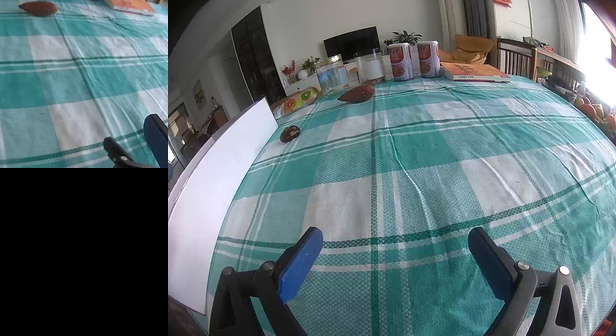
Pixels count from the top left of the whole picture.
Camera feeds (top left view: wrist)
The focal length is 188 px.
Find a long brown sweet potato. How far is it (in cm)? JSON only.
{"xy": [39, 8], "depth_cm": 44.4}
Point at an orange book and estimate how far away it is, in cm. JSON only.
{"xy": [128, 2], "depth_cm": 64.5}
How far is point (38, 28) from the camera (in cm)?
41.8
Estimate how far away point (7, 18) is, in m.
0.42
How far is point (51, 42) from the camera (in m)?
0.40
